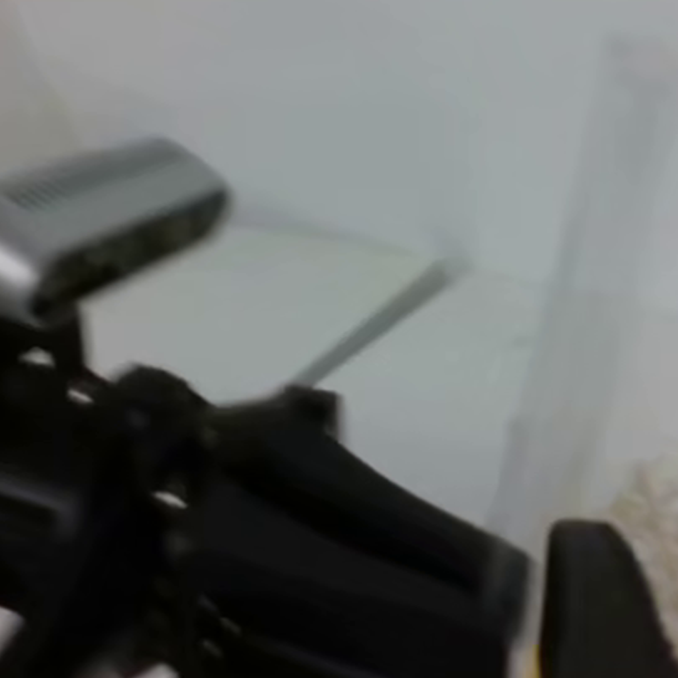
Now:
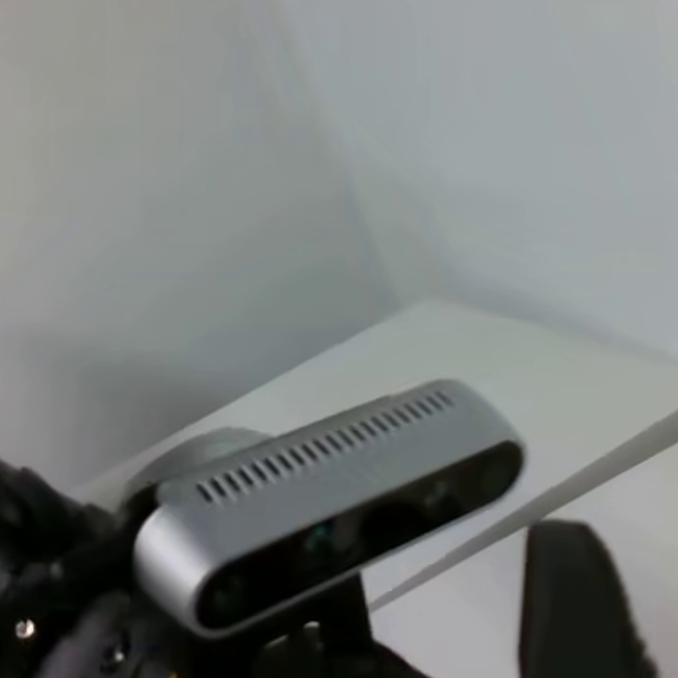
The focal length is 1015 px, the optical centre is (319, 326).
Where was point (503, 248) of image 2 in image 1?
[228, 155]
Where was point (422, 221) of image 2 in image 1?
[145, 137]
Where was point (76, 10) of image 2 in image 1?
out of view
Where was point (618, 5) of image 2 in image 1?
out of view
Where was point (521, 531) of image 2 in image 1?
hidden
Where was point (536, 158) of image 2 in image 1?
[253, 58]
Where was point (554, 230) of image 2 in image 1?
[277, 130]
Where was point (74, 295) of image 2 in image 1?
out of view
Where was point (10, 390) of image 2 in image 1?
out of view
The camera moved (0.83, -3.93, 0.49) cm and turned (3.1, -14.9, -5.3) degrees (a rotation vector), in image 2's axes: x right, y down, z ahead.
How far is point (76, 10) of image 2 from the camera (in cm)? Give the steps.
Match in image 1: out of view, so can't triangulate
Estimated depth: about 136.8 cm
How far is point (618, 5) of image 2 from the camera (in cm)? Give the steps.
Match in image 1: out of view, so can't triangulate
Estimated depth: about 79.5 cm
